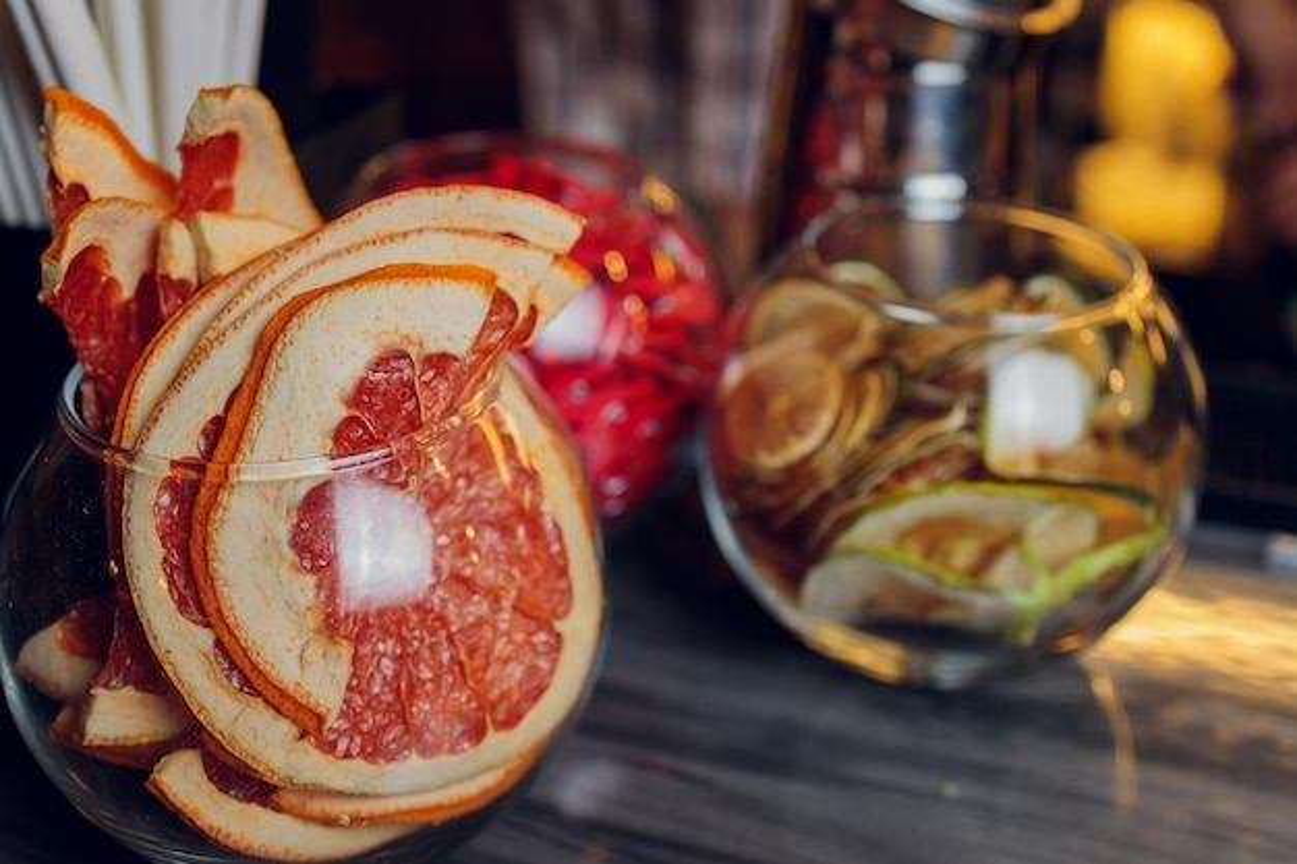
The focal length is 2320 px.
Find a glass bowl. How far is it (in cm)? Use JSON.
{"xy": [954, 436], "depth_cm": 55.4}
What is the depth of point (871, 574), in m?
0.559
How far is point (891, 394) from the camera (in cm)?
56.3
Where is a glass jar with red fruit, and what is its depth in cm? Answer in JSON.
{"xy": [622, 311], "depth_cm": 63.9}
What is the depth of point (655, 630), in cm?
61.1
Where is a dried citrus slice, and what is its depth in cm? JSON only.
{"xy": [282, 732], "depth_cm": 46.4}
